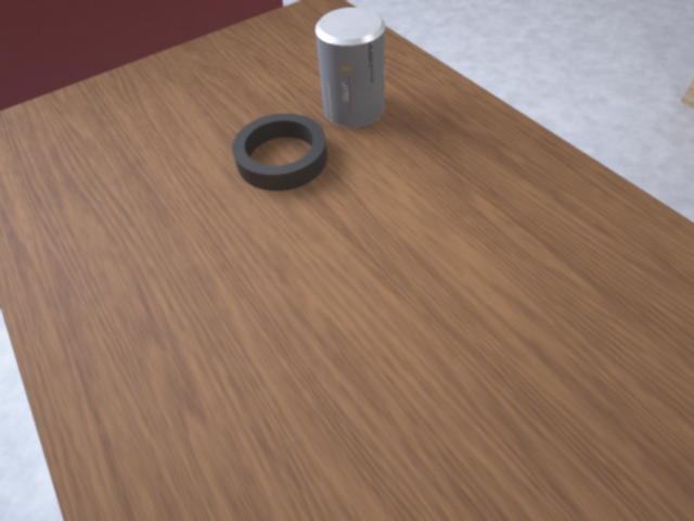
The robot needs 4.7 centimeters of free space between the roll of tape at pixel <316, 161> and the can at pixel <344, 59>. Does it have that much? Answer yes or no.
no

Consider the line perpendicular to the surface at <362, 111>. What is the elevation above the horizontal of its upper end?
about 0°

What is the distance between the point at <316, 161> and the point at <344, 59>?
about 10.9 centimeters

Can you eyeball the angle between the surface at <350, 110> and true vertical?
about 0°

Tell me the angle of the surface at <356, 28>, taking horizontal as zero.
about 0°

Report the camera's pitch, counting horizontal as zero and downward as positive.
about 53°

